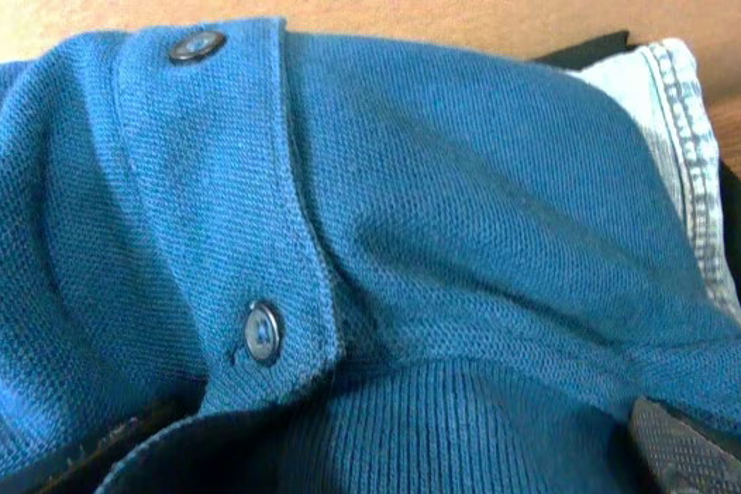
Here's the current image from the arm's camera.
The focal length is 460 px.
Gripper aimed at the blue shirt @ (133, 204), within 1 inch? Return a boolean. Answer: False
What distance along the pointing axis separates the jaws from the blue shirt? (in inches) Reply in plain English. Answer: Still 0.7 inches.
